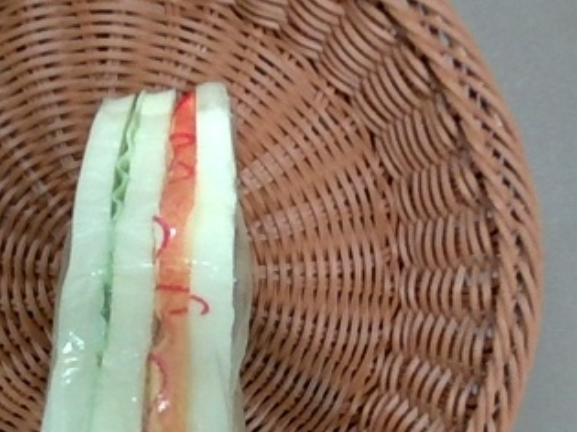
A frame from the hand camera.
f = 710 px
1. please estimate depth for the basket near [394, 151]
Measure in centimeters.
27.1
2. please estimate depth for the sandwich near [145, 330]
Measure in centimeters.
18.5
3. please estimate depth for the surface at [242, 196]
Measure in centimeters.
26.8
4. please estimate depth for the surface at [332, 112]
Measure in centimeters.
27.5
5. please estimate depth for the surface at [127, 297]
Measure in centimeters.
19.0
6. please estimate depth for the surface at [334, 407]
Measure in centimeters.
28.3
